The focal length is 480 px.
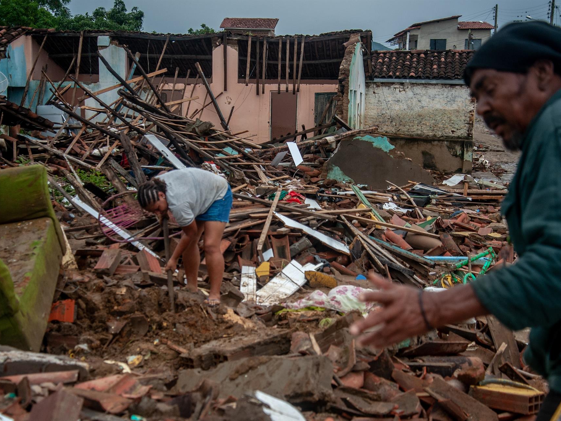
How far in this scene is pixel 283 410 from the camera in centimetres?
241

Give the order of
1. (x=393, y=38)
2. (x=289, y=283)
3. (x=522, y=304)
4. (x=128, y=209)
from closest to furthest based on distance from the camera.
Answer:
(x=522, y=304)
(x=289, y=283)
(x=128, y=209)
(x=393, y=38)

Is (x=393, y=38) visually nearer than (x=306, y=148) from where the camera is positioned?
No

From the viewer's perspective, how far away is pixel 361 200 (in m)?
9.80

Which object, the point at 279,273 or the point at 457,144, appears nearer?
the point at 279,273

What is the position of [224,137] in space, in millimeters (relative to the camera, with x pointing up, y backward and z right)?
(1790, -11861, -1372)

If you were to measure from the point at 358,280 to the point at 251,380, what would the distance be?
359cm

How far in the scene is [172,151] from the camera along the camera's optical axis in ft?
35.4

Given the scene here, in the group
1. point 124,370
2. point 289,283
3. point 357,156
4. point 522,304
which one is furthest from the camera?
point 357,156

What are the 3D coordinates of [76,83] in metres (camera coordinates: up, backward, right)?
(3.07, -11.77, -4.91)

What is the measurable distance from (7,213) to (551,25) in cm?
478

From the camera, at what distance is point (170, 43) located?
1925 centimetres

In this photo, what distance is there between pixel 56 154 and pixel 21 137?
1306 millimetres

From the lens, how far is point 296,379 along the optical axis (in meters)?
2.87

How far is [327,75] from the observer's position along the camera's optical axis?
65.9 ft

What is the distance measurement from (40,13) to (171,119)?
73.3ft

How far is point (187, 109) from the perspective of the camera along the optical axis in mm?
17455

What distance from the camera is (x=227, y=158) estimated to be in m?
10.7

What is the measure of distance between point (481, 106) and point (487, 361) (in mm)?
3656

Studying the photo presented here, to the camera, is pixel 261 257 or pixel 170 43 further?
pixel 170 43

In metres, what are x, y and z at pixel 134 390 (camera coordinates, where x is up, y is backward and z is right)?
(-1.03, -2.78, -0.83)

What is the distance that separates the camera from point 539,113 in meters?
1.29

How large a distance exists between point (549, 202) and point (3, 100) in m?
11.9
